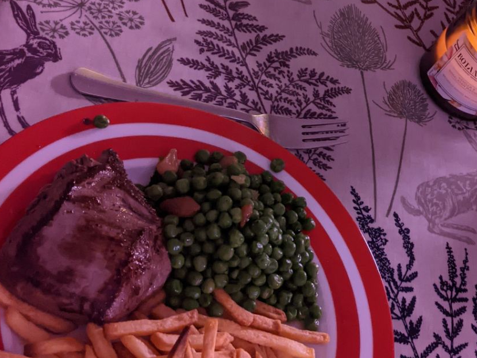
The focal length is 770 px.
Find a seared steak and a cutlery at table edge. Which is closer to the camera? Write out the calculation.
Seared steak: pixel (85, 245), depth ≈ 43.3 cm
Cutlery at table edge: pixel (256, 119), depth ≈ 54.9 cm
Depths: 43.3 < 54.9
Answer: seared steak
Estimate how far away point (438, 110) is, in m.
0.630
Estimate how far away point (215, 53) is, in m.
0.583
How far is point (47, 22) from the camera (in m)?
0.538
